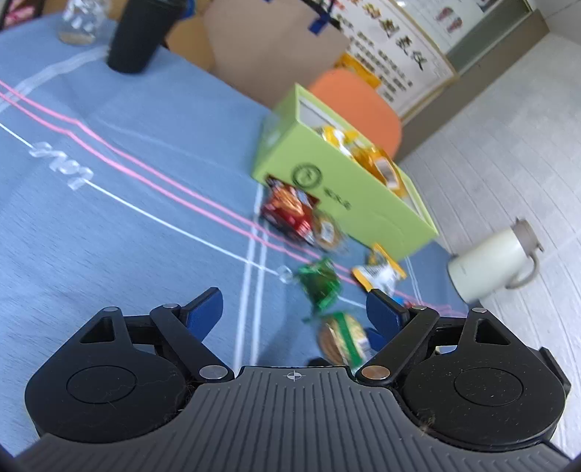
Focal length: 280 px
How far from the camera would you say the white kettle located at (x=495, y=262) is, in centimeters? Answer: 54.3 centimeters
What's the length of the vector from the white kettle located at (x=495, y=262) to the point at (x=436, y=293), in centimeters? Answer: 21.9 centimeters
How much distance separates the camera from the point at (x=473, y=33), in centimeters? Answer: 70.6 centimeters
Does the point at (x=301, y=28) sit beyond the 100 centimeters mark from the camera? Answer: no
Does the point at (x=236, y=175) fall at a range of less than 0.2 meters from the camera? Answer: no
